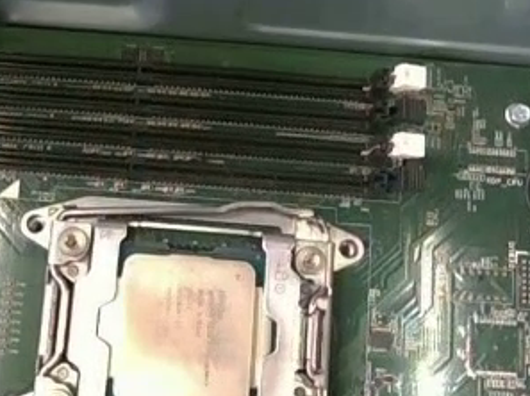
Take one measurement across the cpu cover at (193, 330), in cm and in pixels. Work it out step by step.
Actual size ≈ 8.3 cm
Opposite edges: (41, 325), (328, 335)
Apparent size = √((328 - 41)² + (335 - 325)²) = 287 px
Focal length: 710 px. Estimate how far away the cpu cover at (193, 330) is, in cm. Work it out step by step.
Distance from the camera = focal length · actual size / apparent size = 710 · 8.3 / 287 = 20.5 cm
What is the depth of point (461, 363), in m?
0.209
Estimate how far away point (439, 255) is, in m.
0.214
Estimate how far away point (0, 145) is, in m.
0.216
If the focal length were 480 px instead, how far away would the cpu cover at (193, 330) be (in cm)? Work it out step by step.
Distance from the camera = focal length · actual size / apparent size = 480 · 8.3 / 287 = 13.9 cm
